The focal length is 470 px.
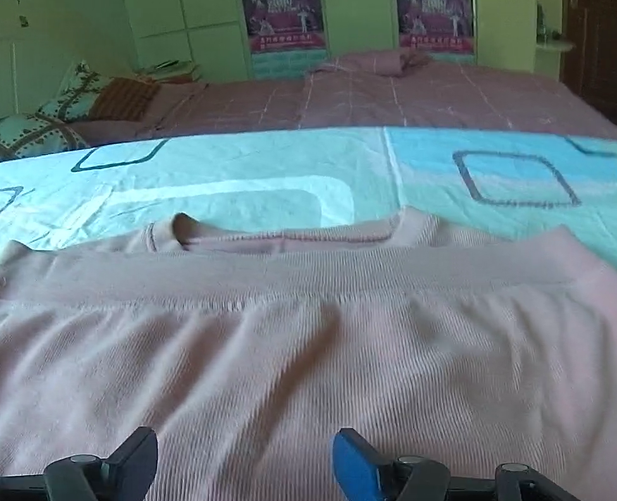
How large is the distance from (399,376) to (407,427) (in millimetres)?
27

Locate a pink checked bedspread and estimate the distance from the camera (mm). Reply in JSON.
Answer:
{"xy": [405, 96], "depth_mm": 1394}

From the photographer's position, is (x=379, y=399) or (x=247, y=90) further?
(x=247, y=90)

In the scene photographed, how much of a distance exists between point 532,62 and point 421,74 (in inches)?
41.63

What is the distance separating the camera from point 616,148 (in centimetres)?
46.4

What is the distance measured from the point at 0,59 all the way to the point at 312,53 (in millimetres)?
1494

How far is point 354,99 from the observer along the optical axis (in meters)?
1.363

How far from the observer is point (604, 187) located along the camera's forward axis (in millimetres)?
388

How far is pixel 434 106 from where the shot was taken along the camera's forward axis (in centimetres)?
129.6

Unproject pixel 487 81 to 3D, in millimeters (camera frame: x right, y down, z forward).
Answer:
(653, -623, 1551)

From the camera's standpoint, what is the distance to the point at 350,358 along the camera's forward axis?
21.8 centimetres

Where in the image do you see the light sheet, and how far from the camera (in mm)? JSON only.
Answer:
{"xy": [500, 171], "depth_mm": 413}

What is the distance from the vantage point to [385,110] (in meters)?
1.273

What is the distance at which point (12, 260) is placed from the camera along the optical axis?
1.034ft

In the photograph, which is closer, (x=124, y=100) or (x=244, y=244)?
(x=244, y=244)

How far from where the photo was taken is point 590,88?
2560 millimetres

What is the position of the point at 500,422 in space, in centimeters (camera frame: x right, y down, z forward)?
(8.8, 7.3, 18.9)

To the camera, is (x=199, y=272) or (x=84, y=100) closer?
(x=199, y=272)

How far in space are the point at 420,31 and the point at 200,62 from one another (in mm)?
1140

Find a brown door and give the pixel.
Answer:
(613, 0)
